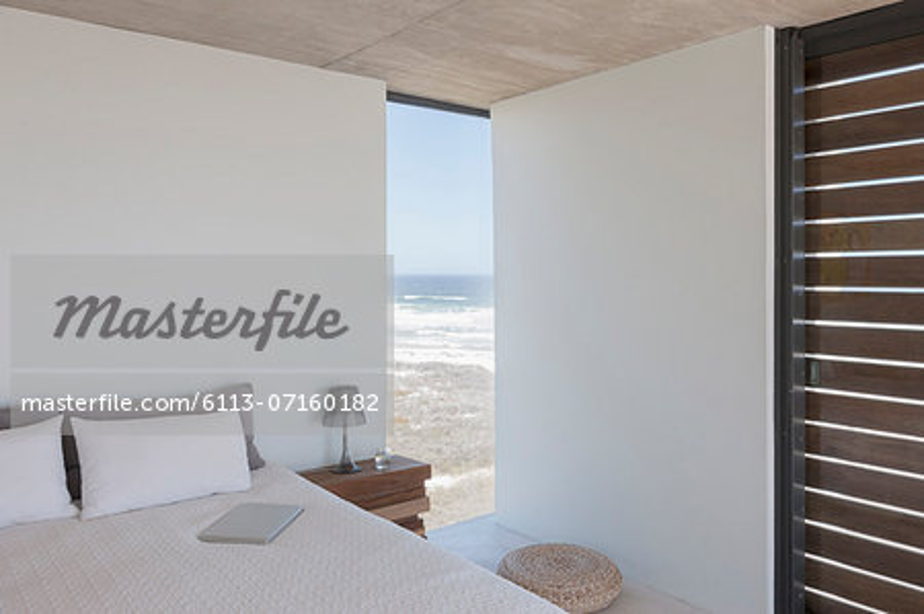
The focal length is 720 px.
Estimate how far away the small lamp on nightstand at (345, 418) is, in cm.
330.7
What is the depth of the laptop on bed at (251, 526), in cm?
230.3
